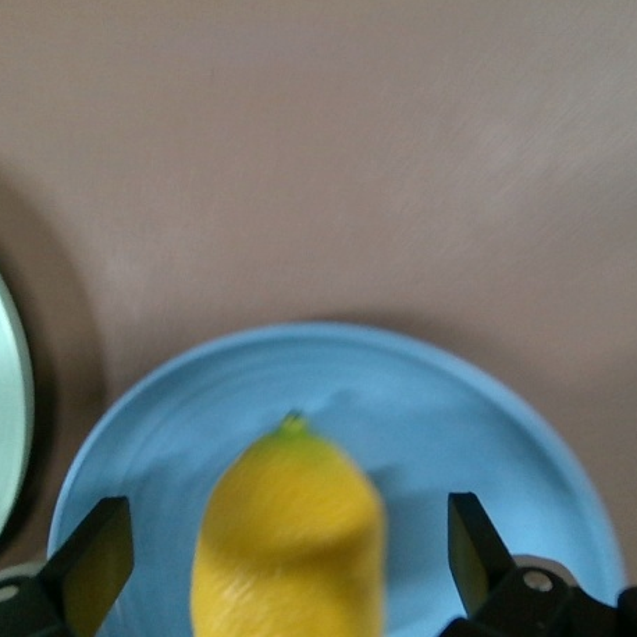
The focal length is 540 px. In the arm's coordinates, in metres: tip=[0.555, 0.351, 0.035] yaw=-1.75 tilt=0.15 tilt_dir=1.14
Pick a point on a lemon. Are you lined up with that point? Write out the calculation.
Lemon: pixel (289, 540)
Where the gripper would land: (291, 501)
Gap right in the picture ≈ 0.001 m
Gap up in the picture ≈ -0.007 m
Picture right, in the arm's axes = (cos(yaw), sin(yaw)) = (cos(-1.75), sin(-1.75)) = (-0.178, -0.984)
Picture up, in the arm's axes = (-sin(yaw), cos(yaw)) = (0.984, -0.178)
Move = gap right × picture right + gap up × picture up = 0.001 × (-0.178, -0.984) + (-0.007) × (0.984, -0.178) = (-0.007, 0.000) m
New position = tip + move = (0.555, 0.351) + (-0.007, 0.000) = (0.548, 0.351) m
Length of the move = √((-0.007)² + 0.000²) = 0.007 m
Lined up (within 0.02 m)? 0.007 < 0.02, so yes
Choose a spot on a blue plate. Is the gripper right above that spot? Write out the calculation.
Blue plate: pixel (463, 415)
Where the gripper would land: (291, 501)
Gap right in the picture ≈ 0.054 m
Gap up in the picture ≈ 0.020 m
Picture right, in the arm's axes = (cos(yaw), sin(yaw)) = (cos(-1.75), sin(-1.75)) = (-0.178, -0.984)
Picture up, in the arm's axes = (-sin(yaw), cos(yaw)) = (0.984, -0.178)
Move = gap right × picture right + gap up × picture up = 0.054 × (-0.178, -0.984) + 0.020 × (0.984, -0.178) = (0.010, -0.057) m
New position = tip + move = (0.555, 0.351) + (0.010, -0.057) = (0.565, 0.294) m
Length of the move = √(0.010² + (-0.057)²) = 0.058 m
Lined up (within 0.02 m)? 0.058 ≥ 0.02, so no
